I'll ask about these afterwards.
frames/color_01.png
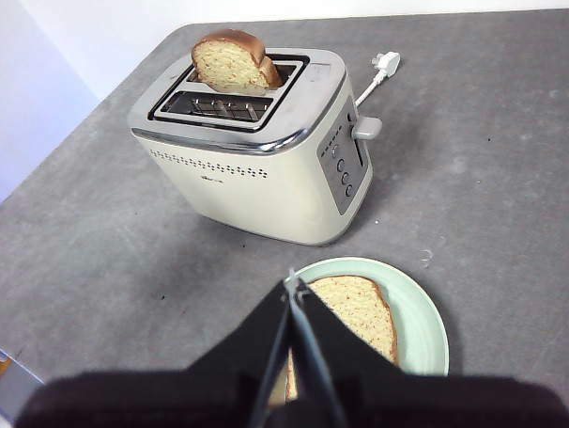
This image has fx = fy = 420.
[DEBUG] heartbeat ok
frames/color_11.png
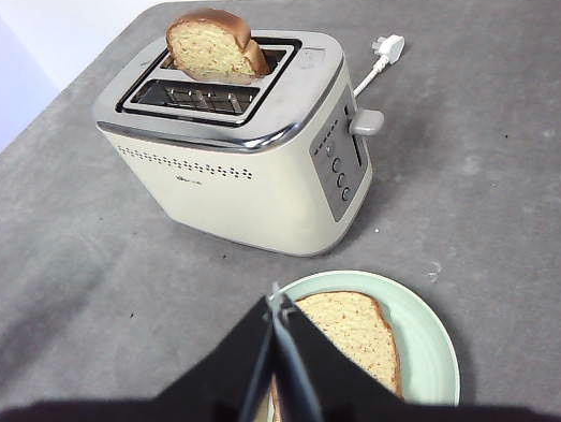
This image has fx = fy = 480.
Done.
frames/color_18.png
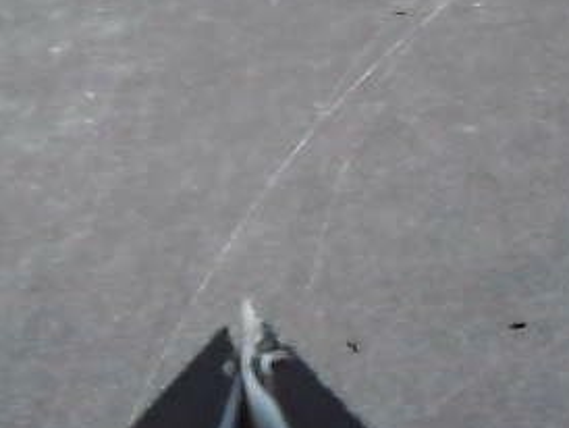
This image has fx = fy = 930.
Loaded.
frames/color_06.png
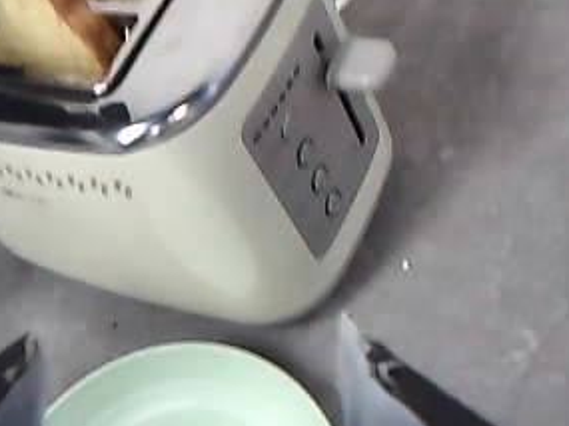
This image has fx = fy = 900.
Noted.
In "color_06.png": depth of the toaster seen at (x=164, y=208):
15.4 inches
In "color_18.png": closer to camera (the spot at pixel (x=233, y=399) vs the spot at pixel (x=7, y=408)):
The spot at pixel (x=233, y=399)
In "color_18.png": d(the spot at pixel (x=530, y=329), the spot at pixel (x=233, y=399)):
8.3 inches
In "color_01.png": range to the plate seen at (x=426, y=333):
16.0 inches
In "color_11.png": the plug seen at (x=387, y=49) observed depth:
26.1 inches
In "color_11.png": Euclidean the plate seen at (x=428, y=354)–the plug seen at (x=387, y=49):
16.7 inches
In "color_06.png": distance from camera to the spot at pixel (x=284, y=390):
17.6 inches
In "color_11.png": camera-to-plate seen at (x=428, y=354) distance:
16.2 inches
